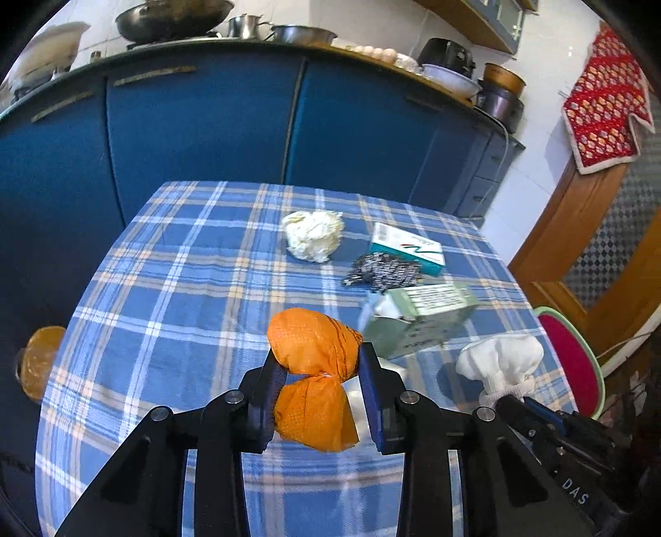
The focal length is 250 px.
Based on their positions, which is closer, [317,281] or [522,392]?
[522,392]

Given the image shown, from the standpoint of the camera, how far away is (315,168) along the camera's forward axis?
0.565 metres

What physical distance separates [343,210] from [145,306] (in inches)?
10.75

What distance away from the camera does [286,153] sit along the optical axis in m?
0.508

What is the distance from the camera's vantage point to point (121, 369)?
13.9 centimetres

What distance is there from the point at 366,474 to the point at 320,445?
7.6 cm

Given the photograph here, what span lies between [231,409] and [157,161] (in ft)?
1.618

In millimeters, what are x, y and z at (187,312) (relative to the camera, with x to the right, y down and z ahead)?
(-114, 25, 189)

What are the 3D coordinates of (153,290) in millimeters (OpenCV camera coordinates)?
(-157, 7, 195)

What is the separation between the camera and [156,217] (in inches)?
10.50

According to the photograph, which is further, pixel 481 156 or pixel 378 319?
pixel 481 156

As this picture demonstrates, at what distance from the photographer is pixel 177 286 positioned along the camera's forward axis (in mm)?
204

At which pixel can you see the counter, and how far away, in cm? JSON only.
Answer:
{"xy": [174, 289], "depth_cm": 20.2}

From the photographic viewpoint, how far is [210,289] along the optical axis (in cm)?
21.0

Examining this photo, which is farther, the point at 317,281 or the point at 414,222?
the point at 414,222

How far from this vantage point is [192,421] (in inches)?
2.74

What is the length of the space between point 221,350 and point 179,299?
64 mm

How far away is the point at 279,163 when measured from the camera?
513 mm
